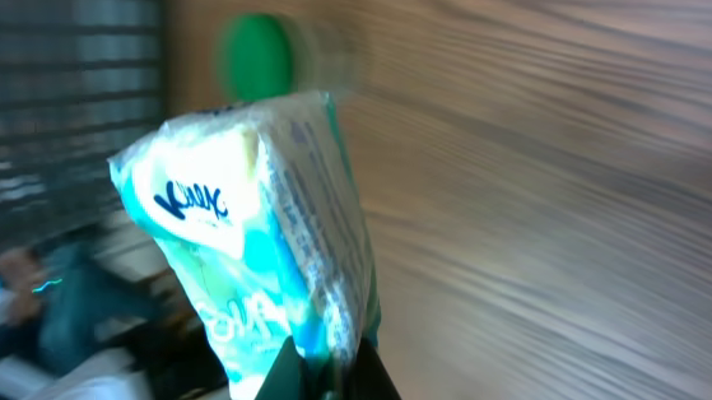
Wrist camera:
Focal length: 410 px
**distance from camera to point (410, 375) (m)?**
0.367

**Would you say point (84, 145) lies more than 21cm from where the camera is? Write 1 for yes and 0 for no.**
1

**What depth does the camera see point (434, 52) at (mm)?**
283

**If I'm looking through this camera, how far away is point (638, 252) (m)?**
0.231

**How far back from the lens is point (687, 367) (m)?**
0.228

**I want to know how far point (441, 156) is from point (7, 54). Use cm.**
40.7

